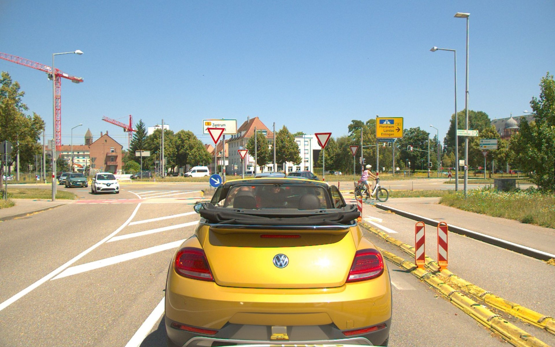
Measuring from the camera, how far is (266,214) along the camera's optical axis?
3735 millimetres

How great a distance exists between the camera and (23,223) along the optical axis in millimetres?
15490

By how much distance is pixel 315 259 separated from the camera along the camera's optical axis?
3323 millimetres

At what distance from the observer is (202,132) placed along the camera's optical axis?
24759 mm

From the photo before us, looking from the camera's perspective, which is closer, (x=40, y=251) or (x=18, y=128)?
(x=40, y=251)

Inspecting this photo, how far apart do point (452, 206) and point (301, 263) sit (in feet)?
54.3

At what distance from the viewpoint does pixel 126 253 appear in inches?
352

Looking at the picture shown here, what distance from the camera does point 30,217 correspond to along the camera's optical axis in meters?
18.3

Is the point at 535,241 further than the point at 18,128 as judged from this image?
No

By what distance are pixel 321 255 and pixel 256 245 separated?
1.58 feet

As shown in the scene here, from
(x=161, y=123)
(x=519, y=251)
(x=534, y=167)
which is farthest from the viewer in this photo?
(x=161, y=123)

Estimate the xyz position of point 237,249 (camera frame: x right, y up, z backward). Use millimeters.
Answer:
(-325, -547, -3387)

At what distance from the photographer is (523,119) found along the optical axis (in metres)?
24.3

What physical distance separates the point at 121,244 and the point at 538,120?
72.0ft

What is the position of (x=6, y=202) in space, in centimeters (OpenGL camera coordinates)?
(-1276, -140, -2162)

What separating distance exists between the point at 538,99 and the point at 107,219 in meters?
20.9

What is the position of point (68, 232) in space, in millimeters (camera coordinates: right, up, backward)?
(-5838, -1599, -12741)

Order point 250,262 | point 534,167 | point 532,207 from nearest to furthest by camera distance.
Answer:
1. point 250,262
2. point 532,207
3. point 534,167

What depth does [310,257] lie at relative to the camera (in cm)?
335

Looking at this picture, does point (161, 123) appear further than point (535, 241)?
Yes

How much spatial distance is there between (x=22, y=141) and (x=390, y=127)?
2924cm

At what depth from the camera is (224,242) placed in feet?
11.4

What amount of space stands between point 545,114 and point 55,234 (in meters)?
22.9
